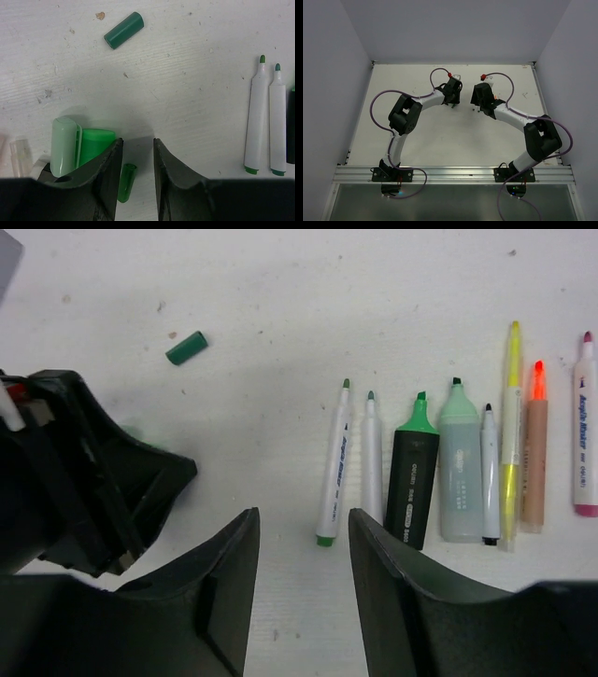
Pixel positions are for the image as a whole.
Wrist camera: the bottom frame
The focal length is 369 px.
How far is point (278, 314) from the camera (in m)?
0.27
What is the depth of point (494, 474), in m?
0.22
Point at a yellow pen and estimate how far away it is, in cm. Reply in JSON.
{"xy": [511, 444], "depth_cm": 22.2}
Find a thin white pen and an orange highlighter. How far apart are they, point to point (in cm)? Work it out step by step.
Thin white pen: pixel (491, 475), depth ≈ 22.2 cm
Orange highlighter: pixel (535, 454), depth ≈ 21.9 cm
Offset in the image plane ≈ 2.9 cm
Depth offset = 22.2 − 21.9 = 0.3 cm
Straight-line distance = √(offset in the image plane² + depth offset²) = √(2.9² + 0.3²) = 2.9 cm
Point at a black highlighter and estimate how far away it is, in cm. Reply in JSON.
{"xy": [413, 475], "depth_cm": 22.5}
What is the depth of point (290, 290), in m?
0.27
